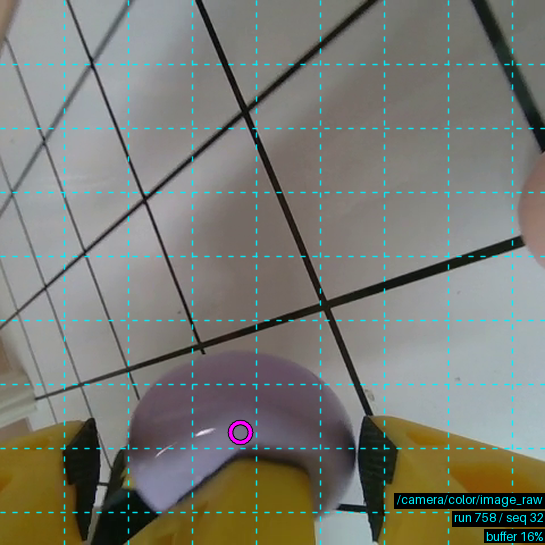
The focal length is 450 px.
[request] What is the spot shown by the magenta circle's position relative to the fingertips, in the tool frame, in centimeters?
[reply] right by 0.2, up by 1.2, back by 0.9
